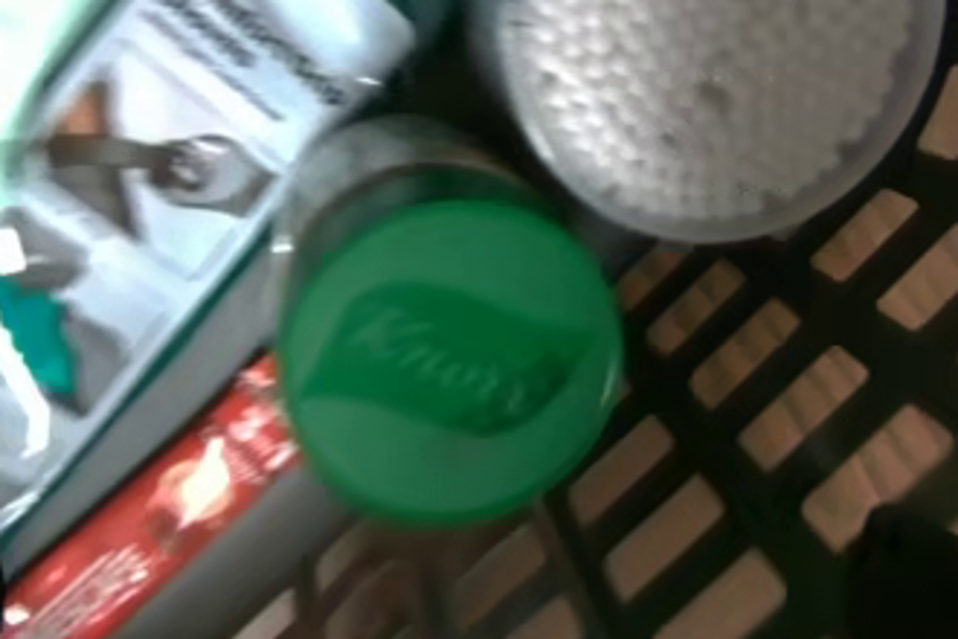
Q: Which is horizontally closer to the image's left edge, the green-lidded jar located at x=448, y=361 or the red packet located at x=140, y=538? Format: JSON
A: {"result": "the red packet"}
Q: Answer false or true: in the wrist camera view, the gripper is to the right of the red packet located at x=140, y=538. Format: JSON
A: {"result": "true"}
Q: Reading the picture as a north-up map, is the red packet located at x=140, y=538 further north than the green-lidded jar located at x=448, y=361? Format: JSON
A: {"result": "no"}
